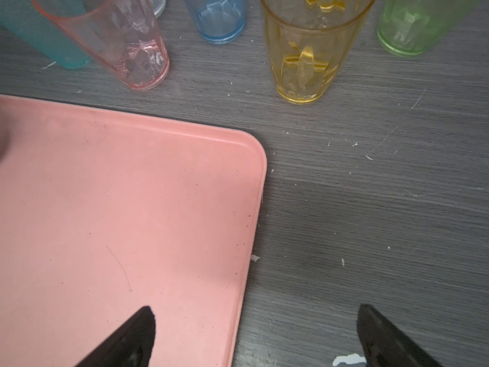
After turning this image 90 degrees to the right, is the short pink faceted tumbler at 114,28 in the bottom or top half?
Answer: top
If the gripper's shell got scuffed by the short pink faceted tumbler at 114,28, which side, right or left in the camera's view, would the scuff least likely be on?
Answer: right
